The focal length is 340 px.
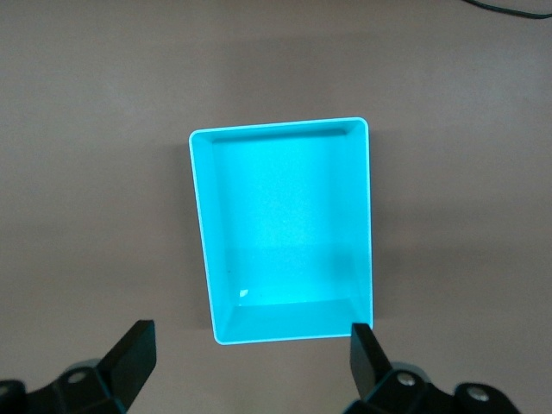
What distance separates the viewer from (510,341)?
1.973 ft

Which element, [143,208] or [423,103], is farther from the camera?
[143,208]

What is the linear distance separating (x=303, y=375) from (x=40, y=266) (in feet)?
1.70

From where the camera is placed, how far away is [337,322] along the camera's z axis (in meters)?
0.53

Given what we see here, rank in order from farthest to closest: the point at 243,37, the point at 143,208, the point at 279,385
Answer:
the point at 279,385, the point at 143,208, the point at 243,37

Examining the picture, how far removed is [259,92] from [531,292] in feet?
1.92

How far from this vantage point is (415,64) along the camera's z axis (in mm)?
517

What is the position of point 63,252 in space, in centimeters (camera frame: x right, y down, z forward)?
(-38.0, 7.8, 58.5)

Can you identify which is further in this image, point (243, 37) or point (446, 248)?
point (446, 248)

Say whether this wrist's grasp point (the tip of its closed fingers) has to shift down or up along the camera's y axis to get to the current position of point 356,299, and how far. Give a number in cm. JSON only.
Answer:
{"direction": "down", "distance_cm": 9.3}

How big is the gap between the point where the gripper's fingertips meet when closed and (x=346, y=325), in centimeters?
39.2

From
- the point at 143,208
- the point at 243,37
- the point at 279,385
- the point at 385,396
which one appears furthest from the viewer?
the point at 279,385

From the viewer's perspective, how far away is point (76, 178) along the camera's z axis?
0.56m

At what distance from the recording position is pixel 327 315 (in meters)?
0.55

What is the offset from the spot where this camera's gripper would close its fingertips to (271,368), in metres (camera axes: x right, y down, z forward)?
(-0.002, 0.240, 0.458)

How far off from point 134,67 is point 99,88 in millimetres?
66

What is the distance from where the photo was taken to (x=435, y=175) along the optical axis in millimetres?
549

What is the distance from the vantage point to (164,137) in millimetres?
545

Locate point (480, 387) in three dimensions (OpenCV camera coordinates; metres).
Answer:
(0.060, 0.053, 0.097)

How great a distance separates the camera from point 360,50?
20.25 inches

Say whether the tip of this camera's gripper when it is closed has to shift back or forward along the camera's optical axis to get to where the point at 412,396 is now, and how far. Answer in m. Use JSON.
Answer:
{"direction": "back", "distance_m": 0.067}

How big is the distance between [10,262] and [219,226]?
389mm

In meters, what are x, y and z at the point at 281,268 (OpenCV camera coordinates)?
(0.006, 0.104, 0.577)

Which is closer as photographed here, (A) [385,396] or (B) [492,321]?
(A) [385,396]

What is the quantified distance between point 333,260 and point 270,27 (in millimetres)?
388

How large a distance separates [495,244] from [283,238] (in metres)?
0.36

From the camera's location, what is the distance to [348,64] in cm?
51.9
